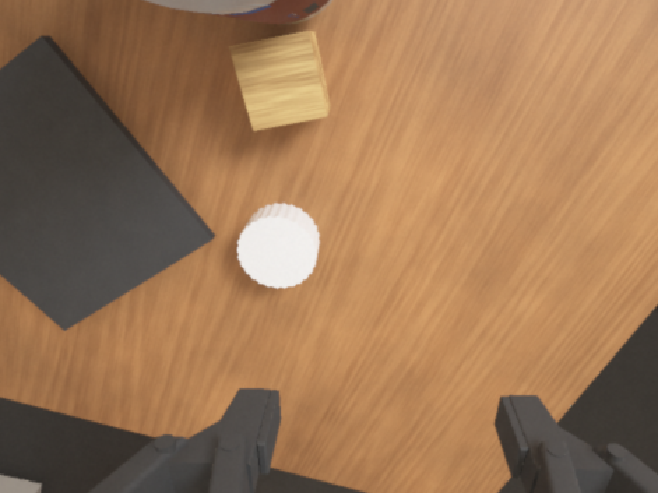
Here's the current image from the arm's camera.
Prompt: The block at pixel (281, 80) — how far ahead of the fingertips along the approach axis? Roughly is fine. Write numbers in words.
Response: Three inches

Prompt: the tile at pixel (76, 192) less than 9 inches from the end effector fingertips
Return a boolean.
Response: True

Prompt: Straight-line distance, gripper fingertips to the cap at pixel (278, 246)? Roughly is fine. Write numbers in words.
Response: Four inches

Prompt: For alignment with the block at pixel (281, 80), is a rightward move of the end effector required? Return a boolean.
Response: False

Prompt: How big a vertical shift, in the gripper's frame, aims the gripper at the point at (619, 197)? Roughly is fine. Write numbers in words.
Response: Up one inch

